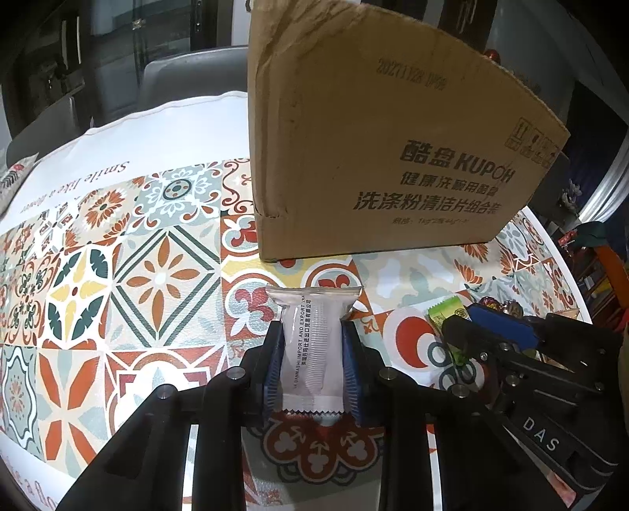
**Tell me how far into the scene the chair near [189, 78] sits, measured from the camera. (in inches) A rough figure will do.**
14 inches.

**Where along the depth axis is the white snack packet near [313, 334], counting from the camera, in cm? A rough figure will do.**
11 centimeters.

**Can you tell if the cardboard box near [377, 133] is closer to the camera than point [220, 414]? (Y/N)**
N.

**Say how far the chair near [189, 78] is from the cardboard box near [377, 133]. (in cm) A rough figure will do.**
53 centimeters.

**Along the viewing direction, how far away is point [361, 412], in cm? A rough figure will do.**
7 centimeters.

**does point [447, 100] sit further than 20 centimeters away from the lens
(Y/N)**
N.

